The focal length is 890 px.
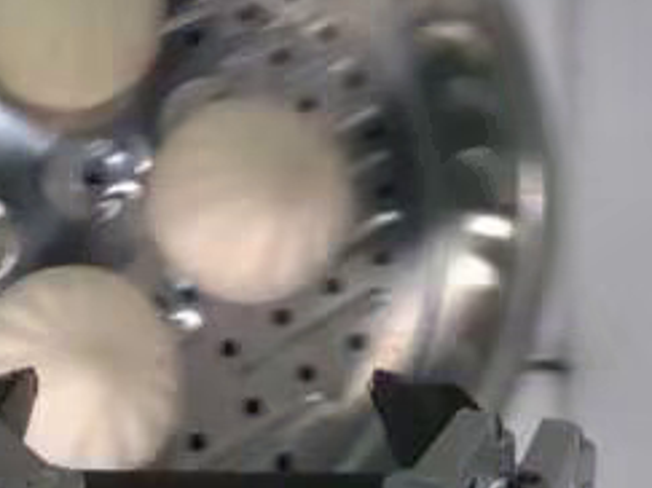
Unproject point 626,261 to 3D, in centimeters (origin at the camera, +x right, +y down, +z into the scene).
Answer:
(18.1, 0.9, 59.0)

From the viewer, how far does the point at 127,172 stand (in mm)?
335

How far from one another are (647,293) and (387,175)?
0.284 meters

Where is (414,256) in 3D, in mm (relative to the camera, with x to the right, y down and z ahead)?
(33, 4, 365)

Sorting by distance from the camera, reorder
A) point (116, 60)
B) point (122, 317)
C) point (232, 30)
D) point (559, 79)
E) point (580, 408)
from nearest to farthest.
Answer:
point (122, 317)
point (116, 60)
point (232, 30)
point (580, 408)
point (559, 79)

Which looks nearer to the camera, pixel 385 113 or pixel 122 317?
pixel 122 317

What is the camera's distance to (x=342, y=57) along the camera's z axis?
374 mm

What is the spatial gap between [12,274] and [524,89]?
0.191 metres

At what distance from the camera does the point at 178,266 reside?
1.073 feet

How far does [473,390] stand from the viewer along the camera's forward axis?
29.8 cm

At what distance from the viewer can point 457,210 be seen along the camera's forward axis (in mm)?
346

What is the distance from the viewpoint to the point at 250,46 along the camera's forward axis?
0.362 meters

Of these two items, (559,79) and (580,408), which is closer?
(580,408)

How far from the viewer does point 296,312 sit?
0.349 meters

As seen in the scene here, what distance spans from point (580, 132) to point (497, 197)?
302 millimetres

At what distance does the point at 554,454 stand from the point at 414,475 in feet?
0.090

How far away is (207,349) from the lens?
33.4 cm

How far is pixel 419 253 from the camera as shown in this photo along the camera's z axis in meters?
0.364

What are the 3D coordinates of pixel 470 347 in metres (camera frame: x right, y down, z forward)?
(0.047, 0.034, 0.317)

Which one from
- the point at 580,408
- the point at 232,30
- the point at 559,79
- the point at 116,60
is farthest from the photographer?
the point at 559,79

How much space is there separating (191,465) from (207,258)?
0.076 m

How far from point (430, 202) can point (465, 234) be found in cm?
2.9

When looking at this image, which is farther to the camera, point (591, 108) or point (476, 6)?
point (591, 108)
